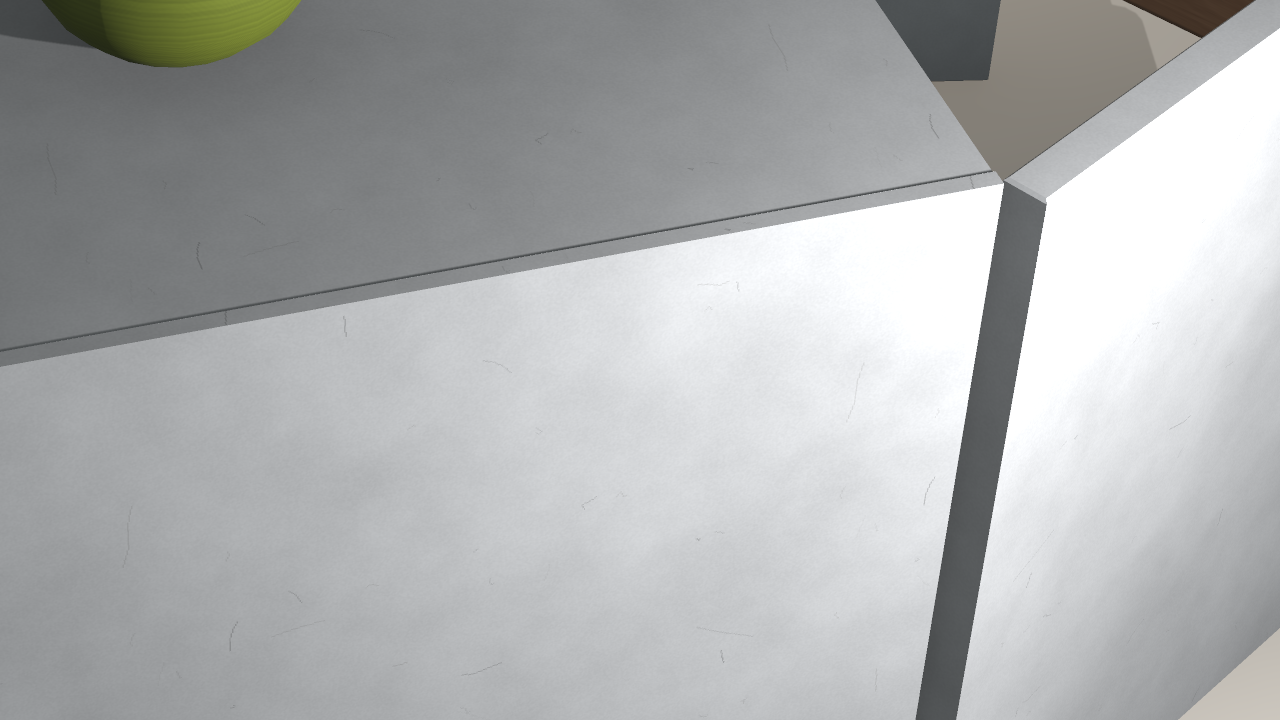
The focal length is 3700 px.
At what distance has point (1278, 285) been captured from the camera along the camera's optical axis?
3.601 ft

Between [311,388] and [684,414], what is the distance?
106 mm

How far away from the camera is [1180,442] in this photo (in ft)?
3.603

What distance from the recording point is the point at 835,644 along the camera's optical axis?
1.041 metres

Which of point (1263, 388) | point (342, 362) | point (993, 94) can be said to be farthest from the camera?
point (993, 94)

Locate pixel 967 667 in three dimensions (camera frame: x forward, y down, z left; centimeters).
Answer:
(105.5, 8.8, -9.3)

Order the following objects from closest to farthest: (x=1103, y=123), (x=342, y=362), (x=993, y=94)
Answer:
(x=342, y=362) → (x=1103, y=123) → (x=993, y=94)

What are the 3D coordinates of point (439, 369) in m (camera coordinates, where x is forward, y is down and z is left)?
(0.918, 0.002, 0.050)

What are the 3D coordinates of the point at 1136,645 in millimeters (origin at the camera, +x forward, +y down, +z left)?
(1155, 89, -155)

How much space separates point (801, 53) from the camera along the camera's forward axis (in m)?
0.983

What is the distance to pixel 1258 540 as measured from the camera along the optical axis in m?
1.196

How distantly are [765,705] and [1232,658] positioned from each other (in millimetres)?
246

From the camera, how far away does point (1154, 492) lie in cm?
110.2

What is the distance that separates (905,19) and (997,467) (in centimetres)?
48.2

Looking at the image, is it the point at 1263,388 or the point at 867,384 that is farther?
the point at 1263,388

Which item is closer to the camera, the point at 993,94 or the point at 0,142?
the point at 0,142

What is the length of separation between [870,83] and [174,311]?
20.3cm

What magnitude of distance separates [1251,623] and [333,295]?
448mm

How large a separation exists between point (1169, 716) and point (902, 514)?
0.234 meters

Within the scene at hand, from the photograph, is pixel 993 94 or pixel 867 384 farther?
pixel 993 94

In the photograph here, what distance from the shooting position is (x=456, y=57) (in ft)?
3.188

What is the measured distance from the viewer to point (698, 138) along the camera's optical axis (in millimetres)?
952

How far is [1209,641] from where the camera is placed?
120.7 cm
